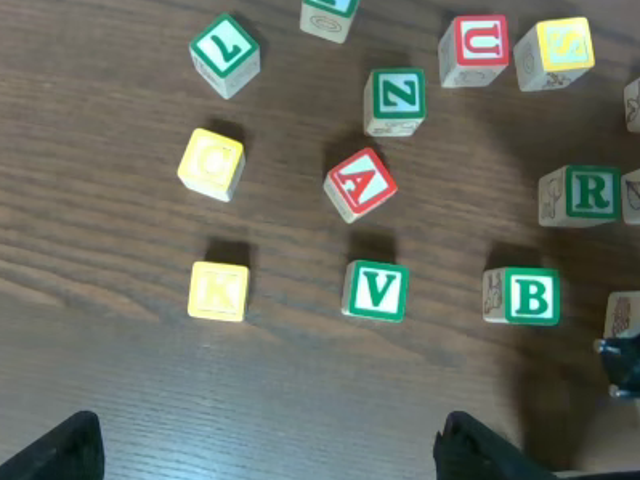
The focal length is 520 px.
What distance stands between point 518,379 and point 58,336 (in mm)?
275

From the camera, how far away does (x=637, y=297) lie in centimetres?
30.4

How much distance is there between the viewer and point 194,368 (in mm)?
301

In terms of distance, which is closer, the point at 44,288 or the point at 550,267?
the point at 44,288

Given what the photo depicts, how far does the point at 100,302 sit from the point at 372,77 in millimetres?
207

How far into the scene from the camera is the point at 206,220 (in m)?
0.312

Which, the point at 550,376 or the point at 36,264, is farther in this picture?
the point at 550,376

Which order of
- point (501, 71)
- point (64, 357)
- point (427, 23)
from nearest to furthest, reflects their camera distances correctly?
point (64, 357) < point (501, 71) < point (427, 23)

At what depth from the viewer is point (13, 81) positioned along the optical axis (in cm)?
31.2

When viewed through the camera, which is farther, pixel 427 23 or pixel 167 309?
pixel 427 23

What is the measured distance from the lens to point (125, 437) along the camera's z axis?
0.292 meters

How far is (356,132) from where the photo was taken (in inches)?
12.92

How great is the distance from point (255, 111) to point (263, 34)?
0.166 feet

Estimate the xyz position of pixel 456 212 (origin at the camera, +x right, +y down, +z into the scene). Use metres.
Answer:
(0.082, -0.016, 0.327)

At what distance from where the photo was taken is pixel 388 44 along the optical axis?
33.7cm

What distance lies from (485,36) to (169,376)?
10.56 inches

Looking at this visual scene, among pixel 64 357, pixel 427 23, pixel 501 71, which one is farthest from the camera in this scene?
pixel 427 23

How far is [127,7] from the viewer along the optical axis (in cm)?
32.5

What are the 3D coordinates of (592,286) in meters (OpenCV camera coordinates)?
(0.163, 0.028, 0.330)

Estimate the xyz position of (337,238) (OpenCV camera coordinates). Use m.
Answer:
(0.010, -0.001, 0.319)

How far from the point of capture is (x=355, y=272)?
28.7 cm

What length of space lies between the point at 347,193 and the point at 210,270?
0.086 metres

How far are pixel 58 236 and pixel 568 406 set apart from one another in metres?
0.322
